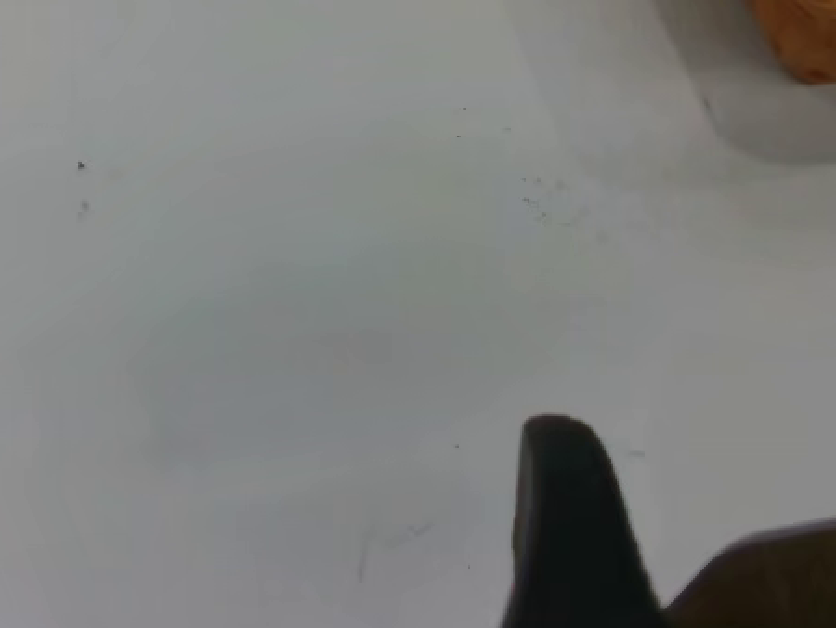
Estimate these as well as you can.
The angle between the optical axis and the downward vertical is 23 degrees.
